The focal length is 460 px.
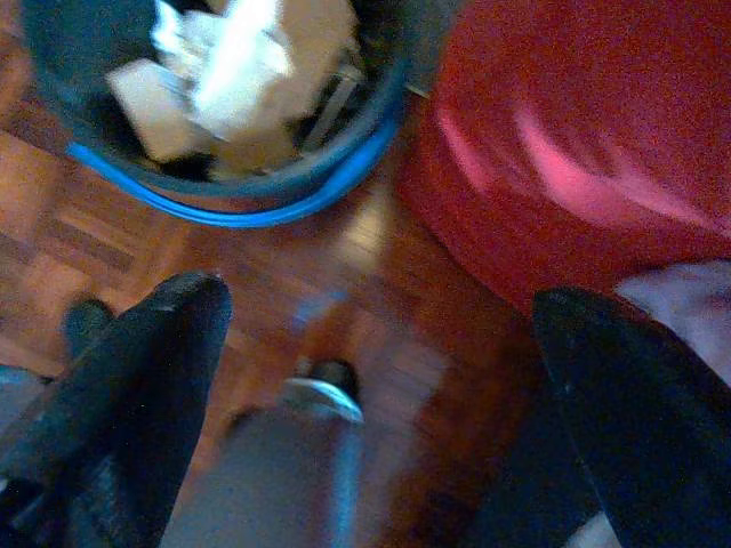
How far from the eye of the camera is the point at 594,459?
0.259 feet

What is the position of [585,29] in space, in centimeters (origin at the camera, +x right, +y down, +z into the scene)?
(8.8, -9.6, 18.6)

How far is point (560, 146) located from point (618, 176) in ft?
0.114

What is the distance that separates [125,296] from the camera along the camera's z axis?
2.053 ft

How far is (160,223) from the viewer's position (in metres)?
0.624

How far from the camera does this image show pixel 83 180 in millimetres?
631

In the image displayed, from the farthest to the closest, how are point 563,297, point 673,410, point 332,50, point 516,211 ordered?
1. point 332,50
2. point 516,211
3. point 563,297
4. point 673,410

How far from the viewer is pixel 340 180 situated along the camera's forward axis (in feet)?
1.478

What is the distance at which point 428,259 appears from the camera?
0.620 m

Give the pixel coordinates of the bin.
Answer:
(227, 188)

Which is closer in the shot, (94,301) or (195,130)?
(195,130)

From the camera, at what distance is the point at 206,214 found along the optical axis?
0.419m

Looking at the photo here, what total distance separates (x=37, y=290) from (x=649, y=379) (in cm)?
74.6

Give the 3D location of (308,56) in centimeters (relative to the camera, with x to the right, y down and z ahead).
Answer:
(-5.4, -19.9, 43.4)

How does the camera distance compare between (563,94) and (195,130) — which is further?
(195,130)

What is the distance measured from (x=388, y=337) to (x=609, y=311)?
55.0 cm

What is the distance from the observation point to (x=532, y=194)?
11.75 inches

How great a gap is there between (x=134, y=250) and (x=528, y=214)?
52.2 centimetres

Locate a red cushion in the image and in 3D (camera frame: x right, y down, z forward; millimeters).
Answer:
(570, 148), at (104, -61, 236)
